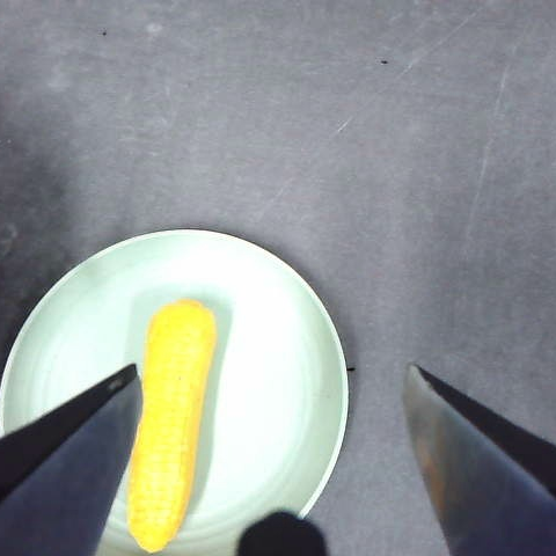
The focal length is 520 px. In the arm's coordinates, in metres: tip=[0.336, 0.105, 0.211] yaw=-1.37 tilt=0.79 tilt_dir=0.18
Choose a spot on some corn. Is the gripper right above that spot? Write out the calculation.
Corn: pixel (172, 416)
Spot straight below the gripper: (264, 452)
Offset right in the picture: about -0.050 m
Offset up in the picture: about 0.015 m
Picture right, in the arm's axes = (cos(yaw), sin(yaw)) = (cos(-1.37), sin(-1.37)) = (0.199, -0.980)
Picture up, in the arm's axes = (-sin(yaw), cos(yaw)) = (0.980, 0.199)
Move = offset right * picture right + offset up * picture up = -0.050 * (0.199, -0.980) + 0.015 * (0.980, 0.199) = (0.005, 0.052) m
Target = tip + move = (0.336, 0.105) + (0.005, 0.052) = (0.341, 0.157) m
Length of the move = sqrt(0.005^2 + 0.052^2) = 0.052 m
Lined up (within 0.02 m)? 0.052 >= 0.02, so no
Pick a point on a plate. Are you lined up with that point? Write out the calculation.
Plate: pixel (275, 337)
Spot straight below the gripper: (264, 452)
Offset right in the picture: about 0.006 m
Offset up in the picture: about 0.069 m
Picture right, in the arm's axes = (cos(yaw), sin(yaw)) = (cos(-1.37), sin(-1.37)) = (0.199, -0.980)
Picture up, in the arm's axes = (-sin(yaw), cos(yaw)) = (0.980, 0.199)
Move = offset right * picture right + offset up * picture up = 0.006 * (0.199, -0.980) + 0.069 * (0.980, 0.199) = (0.069, 0.008) m
Target = tip + move = (0.336, 0.105) + (0.069, 0.008) = (0.405, 0.113) m
Length of the move = sqrt(0.069^2 + 0.008^2) = 0.069 m
Lined up (within 0.02 m)? 0.069 >= 0.02, so no
